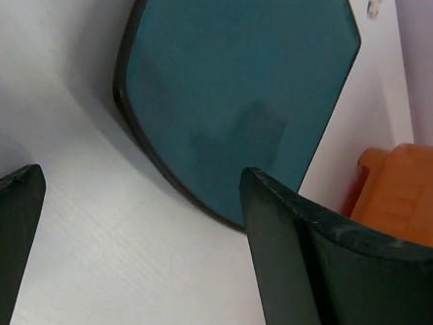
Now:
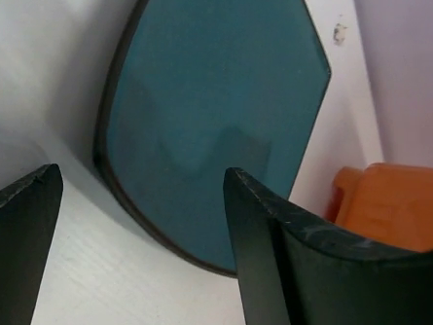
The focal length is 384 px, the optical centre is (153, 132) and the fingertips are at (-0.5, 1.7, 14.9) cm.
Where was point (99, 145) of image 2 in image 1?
[119, 88]
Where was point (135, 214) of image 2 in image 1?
[155, 158]
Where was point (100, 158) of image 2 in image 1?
[121, 99]
